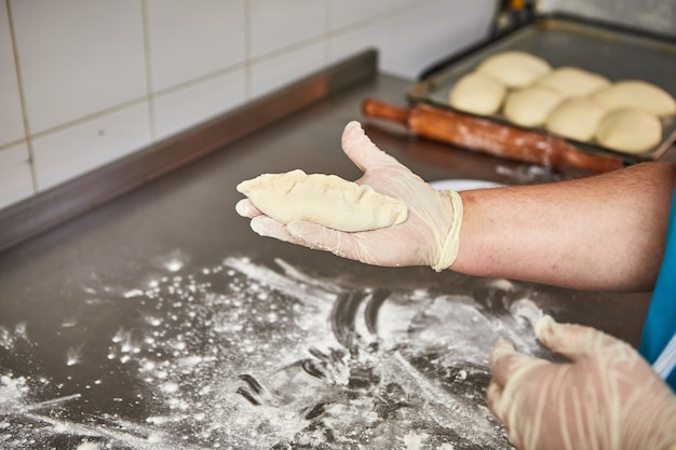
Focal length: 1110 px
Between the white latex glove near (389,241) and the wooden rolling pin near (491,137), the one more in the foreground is the white latex glove.
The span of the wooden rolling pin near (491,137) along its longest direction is 14.9 inches.
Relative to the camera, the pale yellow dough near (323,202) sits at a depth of 38.7 inches.
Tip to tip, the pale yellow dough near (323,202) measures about 6.0 inches.
